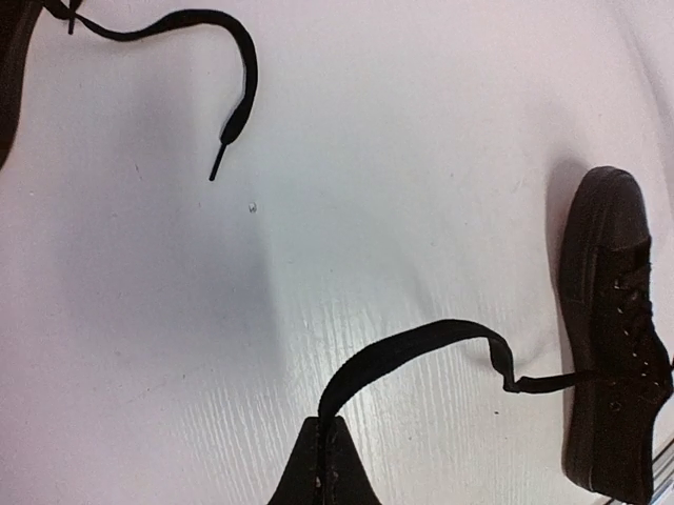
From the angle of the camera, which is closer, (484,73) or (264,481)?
(264,481)

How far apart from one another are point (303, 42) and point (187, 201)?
0.107 metres

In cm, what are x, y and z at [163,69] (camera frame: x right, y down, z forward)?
(-8.7, -9.3, 16.1)

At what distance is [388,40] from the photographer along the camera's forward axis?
18.6cm

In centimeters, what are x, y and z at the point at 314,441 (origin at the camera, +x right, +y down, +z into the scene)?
(-0.3, 4.7, 7.7)

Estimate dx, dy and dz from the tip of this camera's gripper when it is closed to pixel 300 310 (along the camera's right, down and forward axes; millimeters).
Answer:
(-14, -21, 77)

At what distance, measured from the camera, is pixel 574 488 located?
0.210m

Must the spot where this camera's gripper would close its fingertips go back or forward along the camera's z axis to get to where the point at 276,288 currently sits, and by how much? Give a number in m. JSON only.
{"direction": "forward", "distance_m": 0.075}

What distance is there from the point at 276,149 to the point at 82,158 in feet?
0.338

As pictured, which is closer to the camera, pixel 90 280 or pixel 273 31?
pixel 90 280

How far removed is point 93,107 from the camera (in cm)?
15.3

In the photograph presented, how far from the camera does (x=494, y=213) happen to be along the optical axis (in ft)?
0.639

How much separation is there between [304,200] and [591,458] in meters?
0.264

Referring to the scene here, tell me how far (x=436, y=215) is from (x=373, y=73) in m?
0.087

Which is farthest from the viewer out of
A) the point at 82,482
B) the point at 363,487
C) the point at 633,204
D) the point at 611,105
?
the point at 611,105

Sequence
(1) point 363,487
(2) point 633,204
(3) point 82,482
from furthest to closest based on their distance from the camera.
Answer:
(2) point 633,204
(3) point 82,482
(1) point 363,487

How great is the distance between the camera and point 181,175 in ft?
0.531

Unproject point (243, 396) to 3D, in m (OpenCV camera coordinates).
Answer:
(-0.042, 0.074, 0.164)

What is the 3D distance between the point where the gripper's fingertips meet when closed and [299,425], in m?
0.086

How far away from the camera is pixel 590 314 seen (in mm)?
176

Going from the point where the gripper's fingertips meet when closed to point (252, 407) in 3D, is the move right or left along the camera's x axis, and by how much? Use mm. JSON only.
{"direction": "left", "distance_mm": 38}

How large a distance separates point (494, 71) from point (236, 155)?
174 millimetres

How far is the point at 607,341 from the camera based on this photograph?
0.554ft

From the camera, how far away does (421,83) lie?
0.189m

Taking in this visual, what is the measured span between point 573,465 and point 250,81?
0.339 metres

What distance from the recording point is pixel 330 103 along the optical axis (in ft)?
0.583

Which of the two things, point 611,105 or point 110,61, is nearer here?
point 110,61
